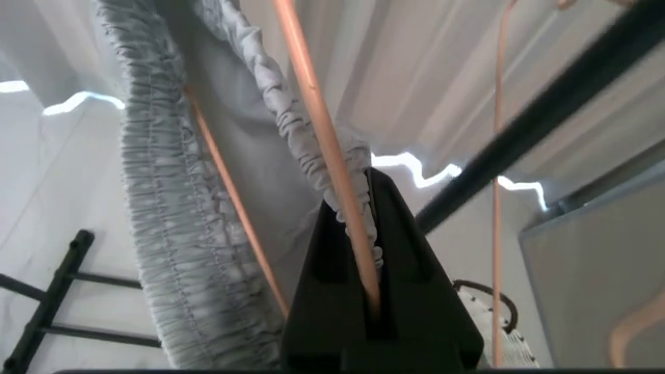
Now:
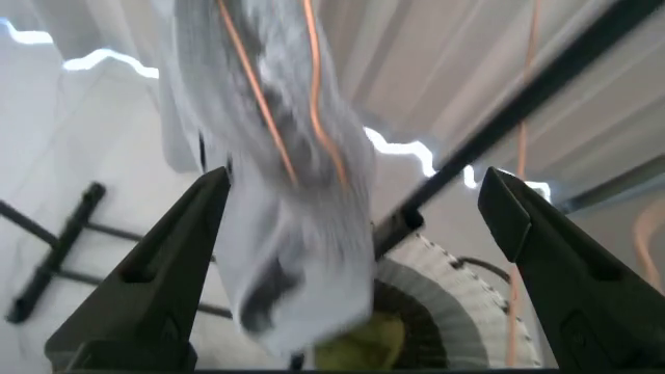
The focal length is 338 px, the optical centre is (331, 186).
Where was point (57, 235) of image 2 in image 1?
[47, 290]
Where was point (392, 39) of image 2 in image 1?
[369, 58]
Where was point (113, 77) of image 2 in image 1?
[94, 116]
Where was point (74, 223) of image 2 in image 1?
[63, 276]
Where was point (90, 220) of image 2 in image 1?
[80, 270]
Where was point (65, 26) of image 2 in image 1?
[41, 74]
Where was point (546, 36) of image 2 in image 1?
[522, 42]
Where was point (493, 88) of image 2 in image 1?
[475, 96]
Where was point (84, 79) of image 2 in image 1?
[65, 122]
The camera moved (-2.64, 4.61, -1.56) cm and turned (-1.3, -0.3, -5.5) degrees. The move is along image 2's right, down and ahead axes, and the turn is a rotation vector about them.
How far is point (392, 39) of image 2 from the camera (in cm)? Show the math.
In image 1: (369, 58)
Lens distortion: small
With the camera's turn undone = (369, 58) rotated by (1.3, 0.3, 5.5) degrees = (384, 53)
Disparity in y = 53 − 39 = 14 px
Pixels from centre = 53 − 186 = -133 px
Depth = (focal length × move down − pixels from centre × move ahead) ÷ disparity = (338 × 4.61 − (-133) × (-1.56)) ÷ 14 = (1558.18 − 207.48) ÷ 14 = 1350.7 ÷ 14 = 96.5 cm
